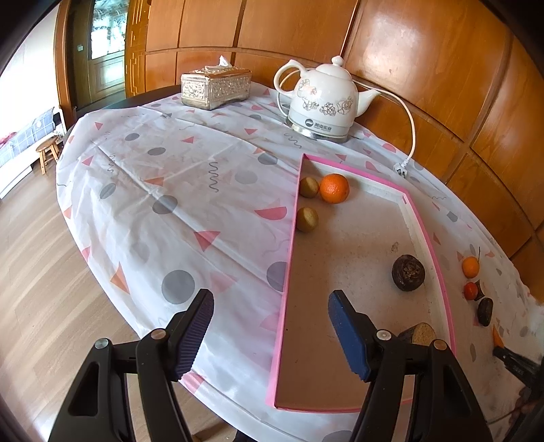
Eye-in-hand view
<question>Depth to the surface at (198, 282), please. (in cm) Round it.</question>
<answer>17 cm</answer>
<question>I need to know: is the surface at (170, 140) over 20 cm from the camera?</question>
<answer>yes</answer>
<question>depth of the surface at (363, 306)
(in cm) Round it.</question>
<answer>17 cm</answer>
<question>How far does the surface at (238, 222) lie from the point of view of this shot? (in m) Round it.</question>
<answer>0.21 m</answer>
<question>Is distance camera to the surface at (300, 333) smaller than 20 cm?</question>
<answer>yes</answer>
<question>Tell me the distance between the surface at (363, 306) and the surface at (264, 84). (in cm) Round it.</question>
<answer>67 cm</answer>
